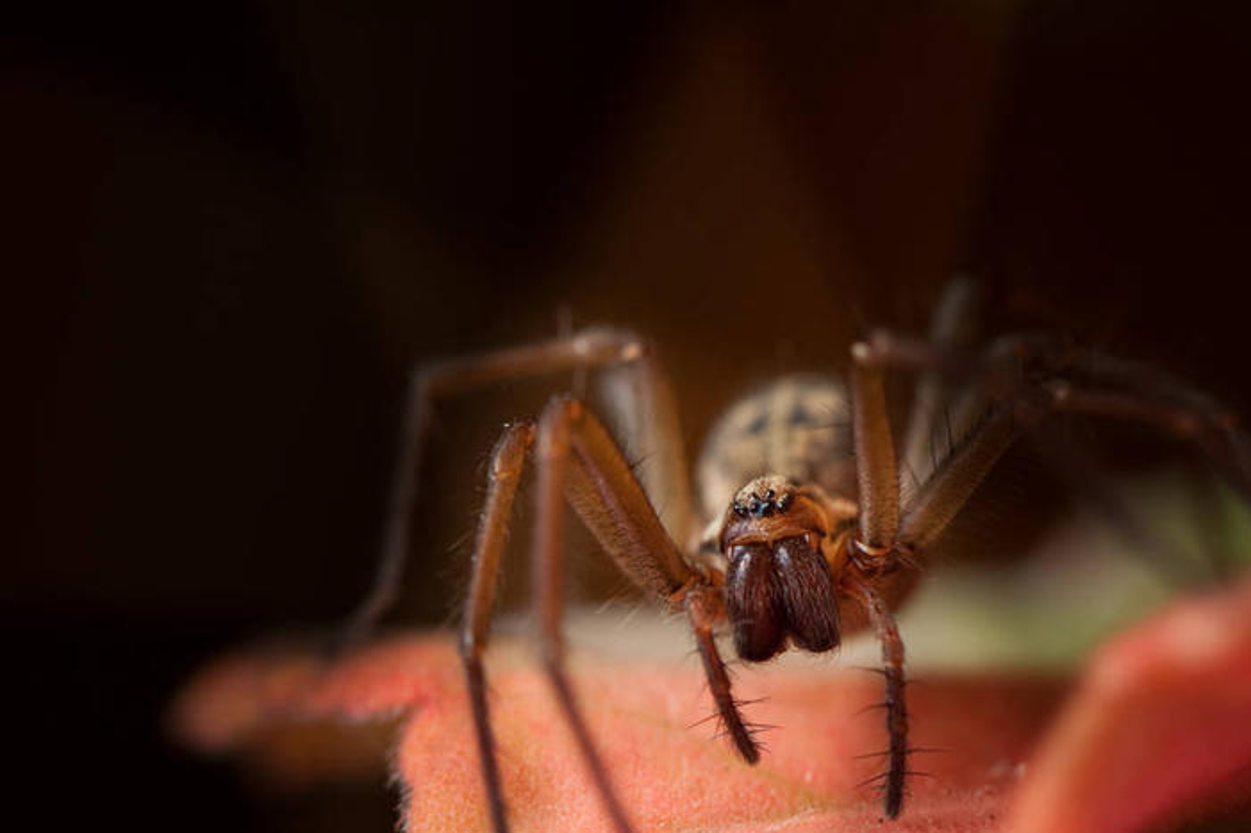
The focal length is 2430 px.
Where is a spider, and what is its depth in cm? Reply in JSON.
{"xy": [766, 507], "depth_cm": 7.8}
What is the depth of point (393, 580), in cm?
8.4
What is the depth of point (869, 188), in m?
0.086
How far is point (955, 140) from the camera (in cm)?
8.4
